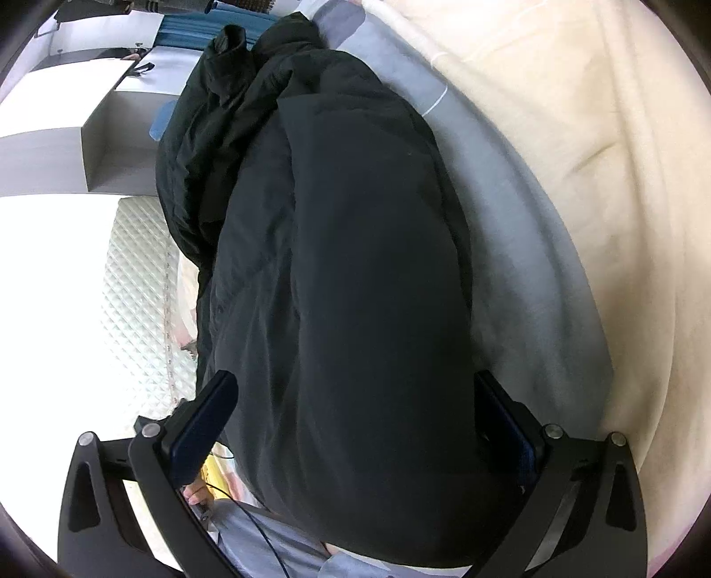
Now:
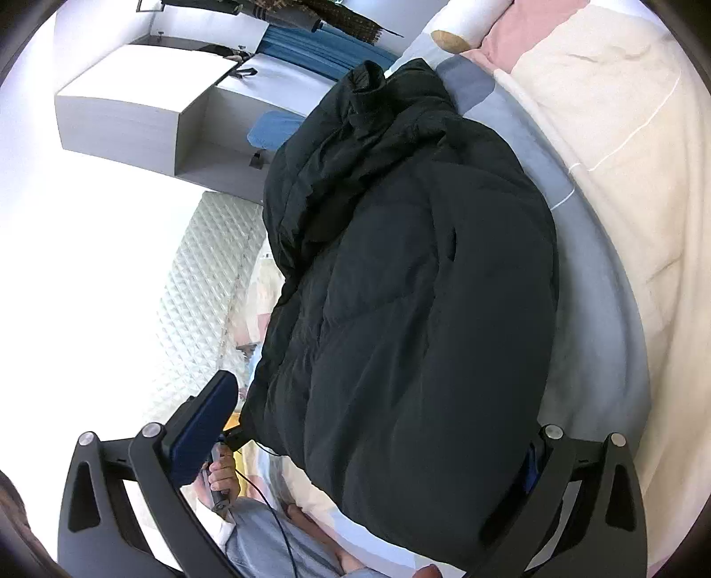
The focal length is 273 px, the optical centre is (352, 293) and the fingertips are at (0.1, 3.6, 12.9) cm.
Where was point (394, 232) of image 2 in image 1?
[258, 193]
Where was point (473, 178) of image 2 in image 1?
[314, 104]
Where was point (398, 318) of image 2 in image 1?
[266, 287]
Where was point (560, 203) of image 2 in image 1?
[433, 107]
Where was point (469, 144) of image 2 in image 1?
[320, 75]
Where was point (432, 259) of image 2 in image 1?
[290, 212]
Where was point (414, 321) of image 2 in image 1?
[280, 289]
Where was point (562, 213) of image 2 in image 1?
[438, 117]
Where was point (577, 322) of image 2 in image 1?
[481, 251]
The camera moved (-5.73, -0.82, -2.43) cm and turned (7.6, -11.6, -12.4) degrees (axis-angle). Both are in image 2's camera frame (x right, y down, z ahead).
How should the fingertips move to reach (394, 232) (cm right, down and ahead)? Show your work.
Match in image 1: (258, 193)
Lens distortion: too large to triangulate
Depth by eye ≈ 24.6 cm
Right of the camera ≈ 3.9 cm
Down from the camera ≈ -5.6 cm
From the fingertips = (right, down, depth) − fingertips = (3.9, -5.6, 24.6) − (0.1, 3.6, 12.9) = (3.8, -9.2, 11.7) cm
Would closing now pinch that exact spot? no
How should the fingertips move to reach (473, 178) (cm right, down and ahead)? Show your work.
Match in image 1: (314, 104)
Lens distortion: too large to triangulate
Depth by eye ≈ 15.3 cm
Right of the camera ≈ 7.9 cm
Down from the camera ≈ -7.5 cm
From the fingertips = (right, down, depth) − fingertips = (7.9, -7.5, 15.3) − (0.1, 3.6, 12.9) = (7.8, -11.1, 2.4) cm
Would closing now pinch that exact spot? no
